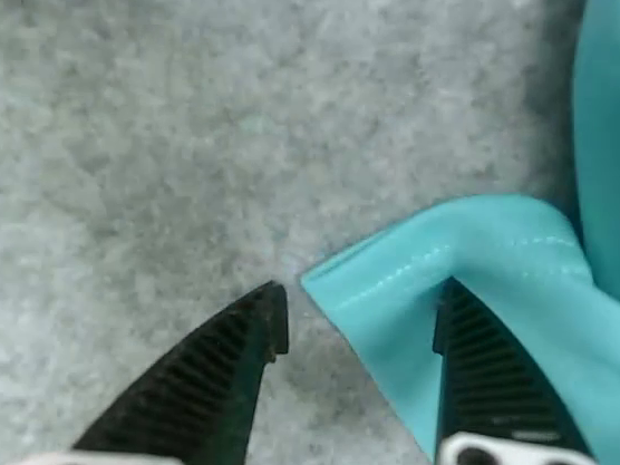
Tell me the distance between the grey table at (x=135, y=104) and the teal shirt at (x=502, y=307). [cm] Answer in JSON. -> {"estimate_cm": 8.9}
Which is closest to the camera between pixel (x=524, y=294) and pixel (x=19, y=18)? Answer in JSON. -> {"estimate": "pixel (x=19, y=18)"}
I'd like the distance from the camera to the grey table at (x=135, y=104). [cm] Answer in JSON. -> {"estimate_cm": 9.6}
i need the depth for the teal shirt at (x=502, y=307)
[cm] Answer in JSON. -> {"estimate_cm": 11.5}
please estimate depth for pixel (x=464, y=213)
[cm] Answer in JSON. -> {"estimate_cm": 11.0}
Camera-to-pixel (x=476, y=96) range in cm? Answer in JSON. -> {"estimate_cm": 9.7}
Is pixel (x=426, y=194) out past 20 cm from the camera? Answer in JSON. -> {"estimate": false}
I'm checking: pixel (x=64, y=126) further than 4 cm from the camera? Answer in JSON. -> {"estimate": true}
